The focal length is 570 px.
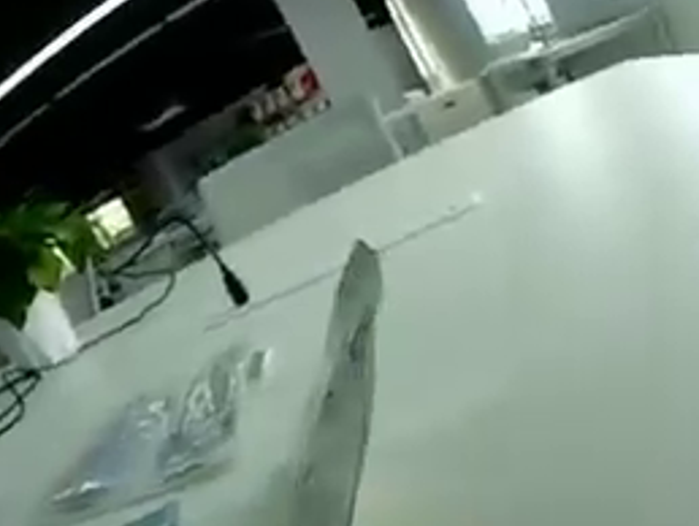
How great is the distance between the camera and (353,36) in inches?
206.99

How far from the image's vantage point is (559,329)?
244 millimetres

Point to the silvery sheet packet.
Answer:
(334,410)

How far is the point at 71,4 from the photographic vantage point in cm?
340.4

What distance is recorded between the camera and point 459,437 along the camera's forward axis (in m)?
0.21

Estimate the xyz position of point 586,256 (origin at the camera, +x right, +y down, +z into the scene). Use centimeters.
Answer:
(12.9, -0.5, 29.5)

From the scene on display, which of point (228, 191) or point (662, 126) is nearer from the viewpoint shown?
point (662, 126)

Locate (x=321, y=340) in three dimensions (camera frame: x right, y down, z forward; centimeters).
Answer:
(-1.9, 5.2, 38.3)

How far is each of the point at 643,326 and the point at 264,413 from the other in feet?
0.67

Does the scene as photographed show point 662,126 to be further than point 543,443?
Yes

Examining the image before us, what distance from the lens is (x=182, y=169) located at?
5188 millimetres

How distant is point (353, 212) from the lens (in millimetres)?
783

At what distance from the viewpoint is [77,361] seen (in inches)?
31.28

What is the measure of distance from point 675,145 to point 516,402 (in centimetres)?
28.3

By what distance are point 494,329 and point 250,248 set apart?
70.2 centimetres

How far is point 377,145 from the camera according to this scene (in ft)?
3.84

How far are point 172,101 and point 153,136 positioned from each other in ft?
1.27

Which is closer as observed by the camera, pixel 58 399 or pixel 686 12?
pixel 58 399
